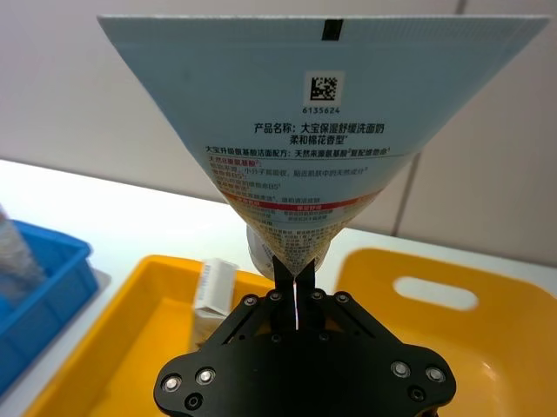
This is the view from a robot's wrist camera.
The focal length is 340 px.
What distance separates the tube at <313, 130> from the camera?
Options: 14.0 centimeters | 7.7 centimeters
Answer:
7.7 centimeters
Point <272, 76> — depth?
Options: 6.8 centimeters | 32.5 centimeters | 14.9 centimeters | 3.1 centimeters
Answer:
6.8 centimeters
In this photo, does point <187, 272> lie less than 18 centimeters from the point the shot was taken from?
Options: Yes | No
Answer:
No
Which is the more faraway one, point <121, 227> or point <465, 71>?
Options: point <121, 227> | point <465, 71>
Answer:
point <121, 227>
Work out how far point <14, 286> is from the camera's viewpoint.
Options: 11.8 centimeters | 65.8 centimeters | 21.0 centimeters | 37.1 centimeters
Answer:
37.1 centimeters
